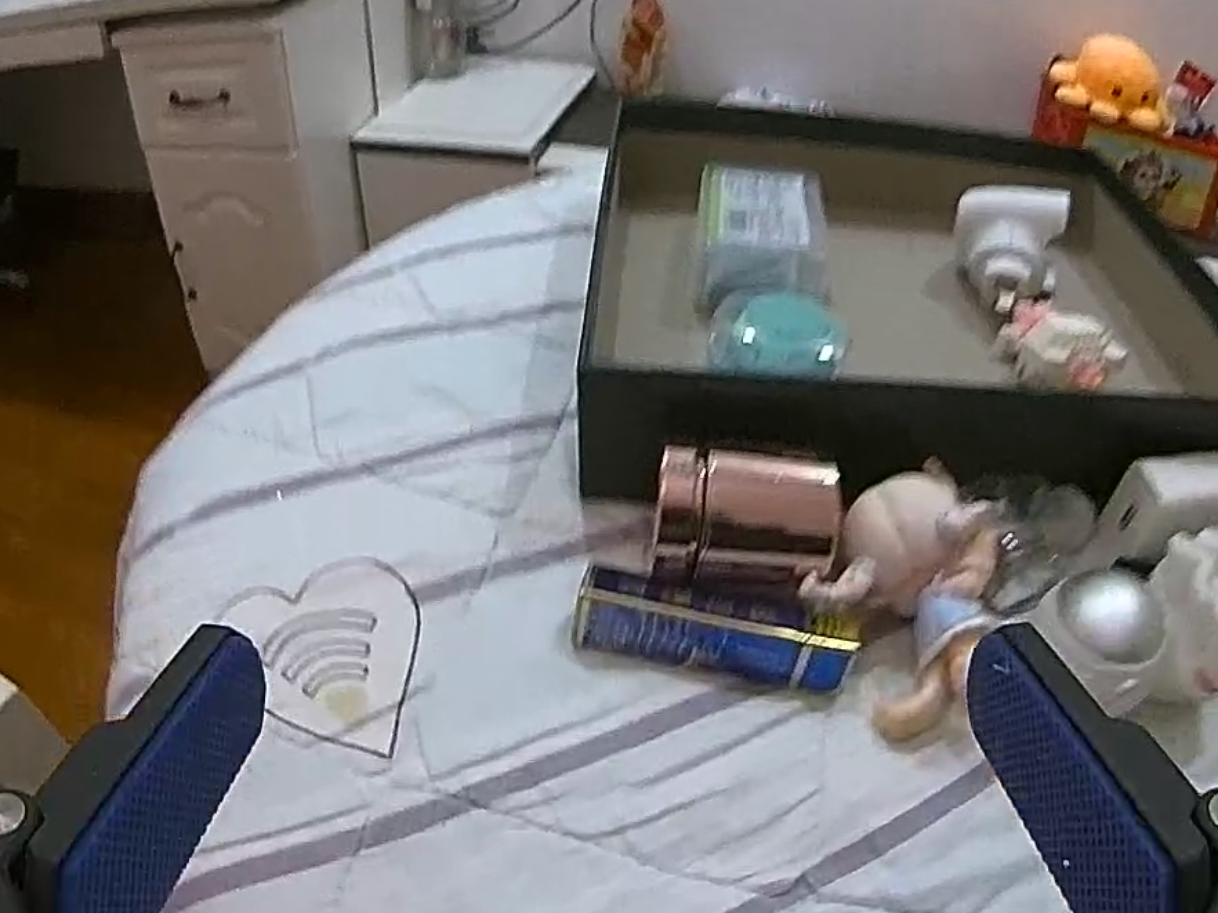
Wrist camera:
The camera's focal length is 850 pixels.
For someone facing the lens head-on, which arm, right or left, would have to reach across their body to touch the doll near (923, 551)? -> Right.
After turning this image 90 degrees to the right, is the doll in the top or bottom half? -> Bottom.
